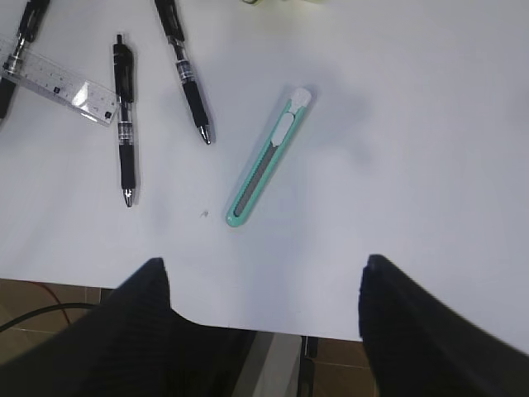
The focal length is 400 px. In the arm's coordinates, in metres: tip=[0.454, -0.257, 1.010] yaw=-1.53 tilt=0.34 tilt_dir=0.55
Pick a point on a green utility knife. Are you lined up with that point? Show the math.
Green utility knife: at (291, 117)
Going straight down, the gripper lands at: (302, 179)
Gap right in the picture: about -0.010 m
Gap up in the picture: about 0.050 m
Picture right, in the arm's axes = (cos(yaw), sin(yaw)) = (cos(-1.53), sin(-1.53)) = (0.041, -0.999)
Picture up, in the arm's axes = (-sin(yaw), cos(yaw)) = (0.999, 0.041)
Move = gap right * picture right + gap up * picture up = -0.010 * (0.041, -0.999) + 0.050 * (0.999, 0.041) = (0.050, 0.012) m
Target = tip + move = (0.454, -0.257) + (0.050, 0.012) = (0.504, -0.245) m
Length of the move = sqrt(0.050^2 + 0.012^2) = 0.051 m
Lined up (within 0.02 m)? 0.051 >= 0.02, so no
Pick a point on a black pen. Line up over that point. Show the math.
Black pen: at (28, 35)
Going straight down, the gripper lands at: (302, 179)
Gap right in the picture: about -0.244 m
Gap up in the picture: about 0.125 m
Picture right, in the arm's axes = (cos(yaw), sin(yaw)) = (cos(-1.53), sin(-1.53)) = (0.041, -0.999)
Picture up, in the arm's axes = (-sin(yaw), cos(yaw)) = (0.999, 0.041)
Move = gap right * picture right + gap up * picture up = -0.244 * (0.041, -0.999) + 0.125 * (0.999, 0.041) = (0.115, 0.249) m
Target = tip + move = (0.454, -0.257) + (0.115, 0.249) = (0.569, -0.008) m
Length of the move = sqrt(0.115^2 + 0.249^2) = 0.274 m
Already lined up (within 0.02 m)? 0.274 >= 0.02, so no
